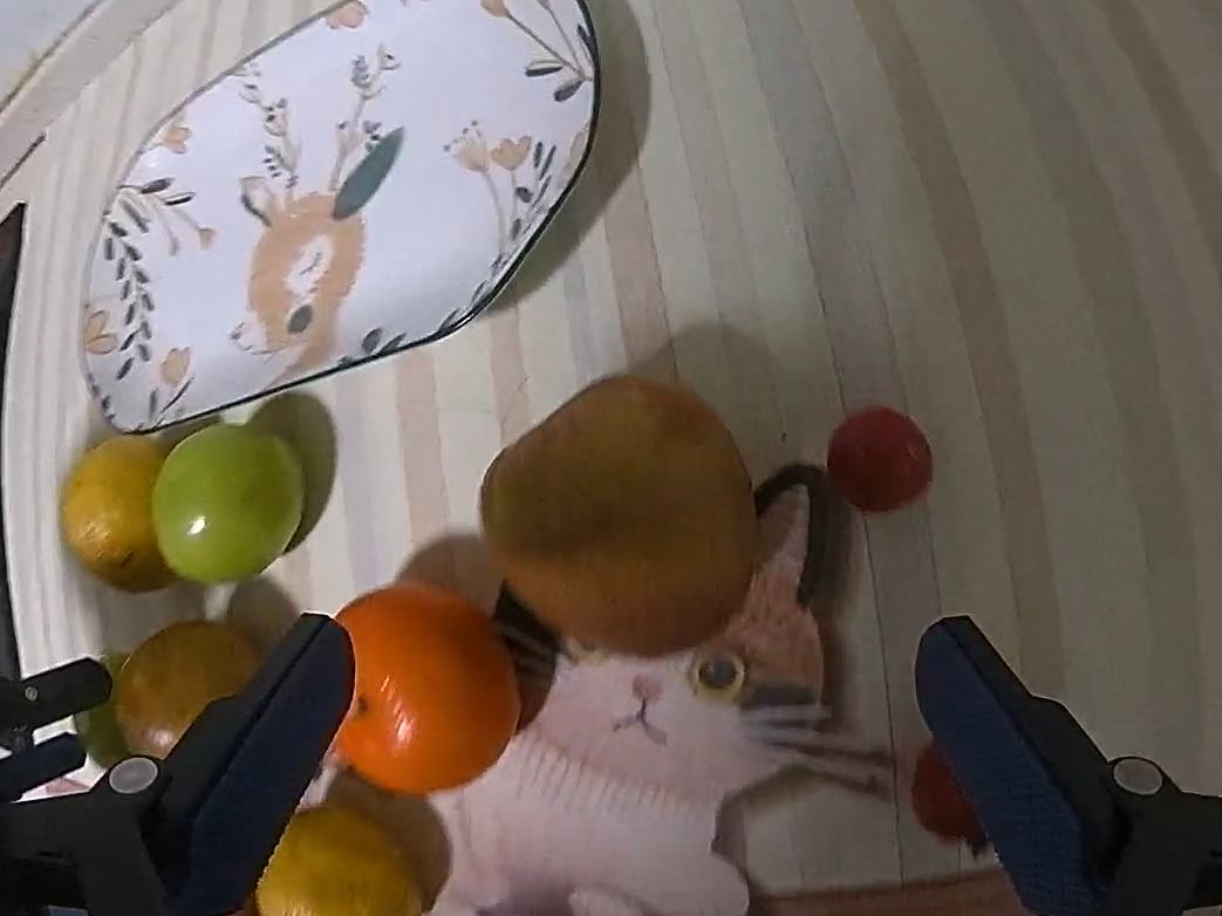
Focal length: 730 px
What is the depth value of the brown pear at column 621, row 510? ~14.9 centimeters
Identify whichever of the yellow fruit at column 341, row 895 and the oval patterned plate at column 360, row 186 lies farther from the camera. the oval patterned plate
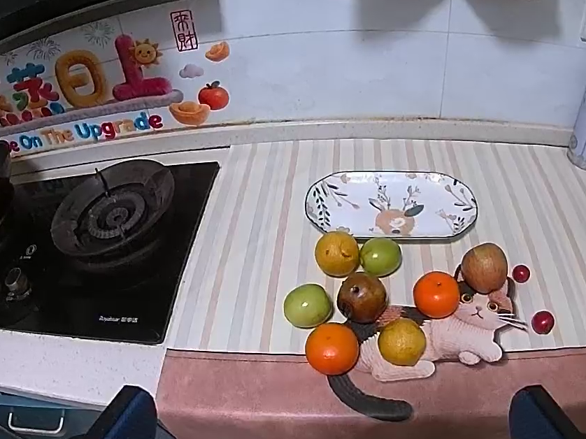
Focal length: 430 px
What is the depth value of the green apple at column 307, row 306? ~54.3 centimeters
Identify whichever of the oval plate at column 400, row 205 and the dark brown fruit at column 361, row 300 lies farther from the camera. the oval plate
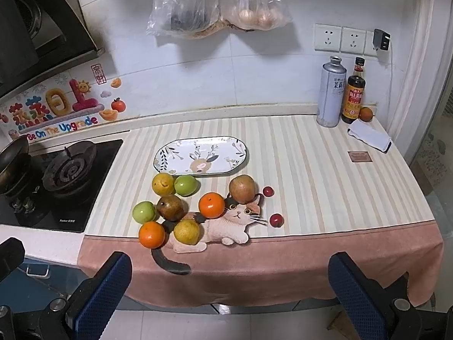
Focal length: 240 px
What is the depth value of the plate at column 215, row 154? ~71.3 centimeters
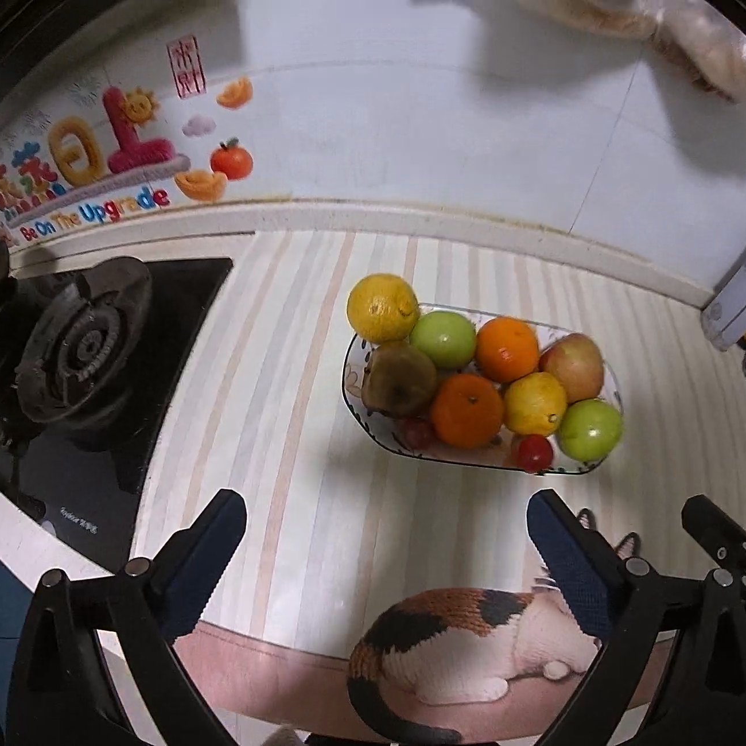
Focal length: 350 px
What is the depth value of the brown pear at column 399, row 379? ~26.3 centimeters
